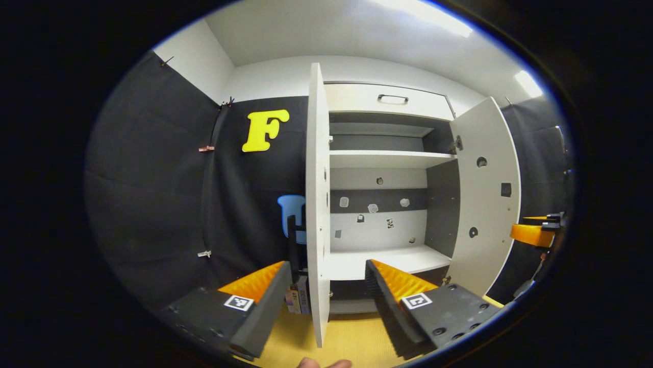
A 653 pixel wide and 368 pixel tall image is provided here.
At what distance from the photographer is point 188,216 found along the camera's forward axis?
1.878 ft

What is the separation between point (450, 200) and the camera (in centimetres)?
40.1

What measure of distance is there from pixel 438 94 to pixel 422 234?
1.855 ft

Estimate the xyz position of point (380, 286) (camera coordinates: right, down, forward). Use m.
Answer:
(0.035, 0.071, 0.080)

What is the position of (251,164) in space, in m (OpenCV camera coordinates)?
(-0.329, -0.112, 0.669)

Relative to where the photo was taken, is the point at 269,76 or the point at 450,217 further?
the point at 269,76

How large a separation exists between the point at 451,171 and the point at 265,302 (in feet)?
1.77

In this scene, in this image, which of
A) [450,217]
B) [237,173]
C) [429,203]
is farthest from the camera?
[237,173]

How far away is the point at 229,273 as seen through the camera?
65.3 centimetres

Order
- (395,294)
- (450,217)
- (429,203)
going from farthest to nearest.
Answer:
1. (429,203)
2. (450,217)
3. (395,294)

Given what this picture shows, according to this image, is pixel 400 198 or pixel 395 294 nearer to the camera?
pixel 395 294

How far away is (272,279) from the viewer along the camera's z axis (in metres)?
0.10

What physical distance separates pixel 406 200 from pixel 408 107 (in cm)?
38.5

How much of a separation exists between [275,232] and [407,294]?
0.68 metres

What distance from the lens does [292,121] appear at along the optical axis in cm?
68.5

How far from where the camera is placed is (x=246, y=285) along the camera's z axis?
81mm

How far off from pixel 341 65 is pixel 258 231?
43.90 inches

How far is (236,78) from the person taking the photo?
2.504ft

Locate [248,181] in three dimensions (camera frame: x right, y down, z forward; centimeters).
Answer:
(-34.3, -2.6, 66.6)

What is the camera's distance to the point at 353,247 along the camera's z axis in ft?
1.81

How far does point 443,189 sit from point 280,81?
1.04 metres

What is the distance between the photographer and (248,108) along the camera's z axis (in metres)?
0.69

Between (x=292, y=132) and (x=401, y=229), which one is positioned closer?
(x=401, y=229)
